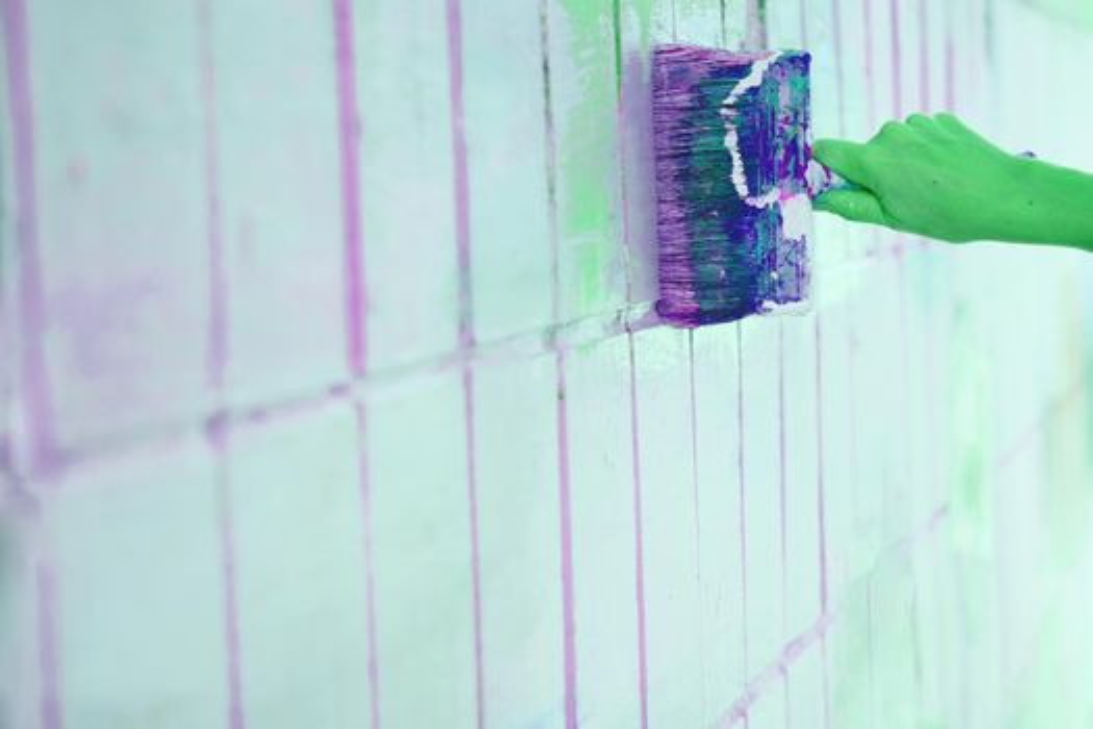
Question: From this vantage point, how far off is the paintbrush at (733, 182)? Reply in plain English.
Answer: 1.21 metres.

